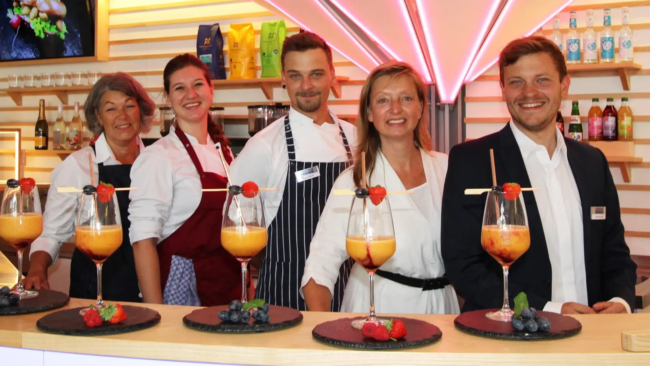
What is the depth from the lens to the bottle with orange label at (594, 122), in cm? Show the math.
Edges: (594, 97), (595, 141)
Real span across the view ≈ 27.0 cm
Span in the image = √((595 - 594)² + (141 - 97)²) = 44 px
Focal length ≈ 670 px
Distance = focal length × real span / span in the image = 670 × 27.0 / 44 = 411.1 cm
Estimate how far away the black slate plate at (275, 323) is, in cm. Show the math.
Edges: (182, 319), (302, 319)
Real span across the view ≈ 30.3 cm
Span in the image = 302 - 182 = 120 px
Distance = focal length × real span / span in the image = 670 × 30.3 / 120 = 169.2 cm
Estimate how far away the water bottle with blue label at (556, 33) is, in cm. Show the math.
Edges: (555, 17), (562, 51)
Real span across the view ≈ 22.7 cm
Span in the image = √((562 - 555)² + (51 - 17)²) = 35 px
Distance = focal length × real span / span in the image = 670 × 22.7 / 35 = 434.5 cm
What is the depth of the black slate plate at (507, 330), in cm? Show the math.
Edges: (454, 323), (581, 327)
Real span across the view ≈ 30.6 cm
Span in the image = √((581 - 454)² + (327 - 323)²) = 127 px
Distance = focal length × real span / span in the image = 670 × 30.6 / 127 = 161.4 cm
